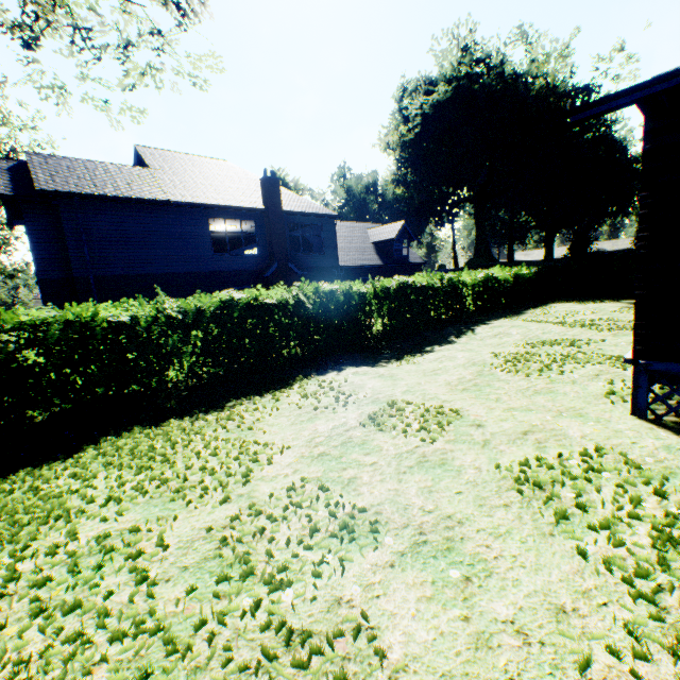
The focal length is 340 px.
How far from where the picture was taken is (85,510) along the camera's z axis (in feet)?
13.1

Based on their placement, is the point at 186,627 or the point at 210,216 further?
the point at 210,216

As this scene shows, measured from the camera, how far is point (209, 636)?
236cm

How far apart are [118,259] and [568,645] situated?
18646mm

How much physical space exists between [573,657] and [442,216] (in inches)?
2330

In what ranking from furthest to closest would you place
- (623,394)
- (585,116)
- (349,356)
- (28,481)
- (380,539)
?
1. (349,356)
2. (623,394)
3. (28,481)
4. (585,116)
5. (380,539)

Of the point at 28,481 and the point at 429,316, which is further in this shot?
the point at 429,316

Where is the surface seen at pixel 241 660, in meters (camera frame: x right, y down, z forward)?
(-0.65, 2.11, 2.24)

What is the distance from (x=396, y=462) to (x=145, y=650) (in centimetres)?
300

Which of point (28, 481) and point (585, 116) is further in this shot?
point (28, 481)

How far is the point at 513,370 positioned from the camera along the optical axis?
27.8 ft

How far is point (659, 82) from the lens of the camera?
3652 millimetres

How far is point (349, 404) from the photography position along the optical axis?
6.70 m

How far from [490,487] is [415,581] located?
152 cm

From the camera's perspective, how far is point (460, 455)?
14.6 ft

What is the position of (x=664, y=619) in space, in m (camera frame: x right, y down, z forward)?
(2.11, 1.82, 2.21)

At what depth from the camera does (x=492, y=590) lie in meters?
2.55

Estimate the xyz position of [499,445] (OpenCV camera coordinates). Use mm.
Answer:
(2162, 1430, 4598)

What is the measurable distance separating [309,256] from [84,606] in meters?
21.4

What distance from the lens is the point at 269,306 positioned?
9.84 meters

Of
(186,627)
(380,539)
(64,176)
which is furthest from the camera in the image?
(64,176)

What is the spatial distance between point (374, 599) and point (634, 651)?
1600 mm

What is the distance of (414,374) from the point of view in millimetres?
8750
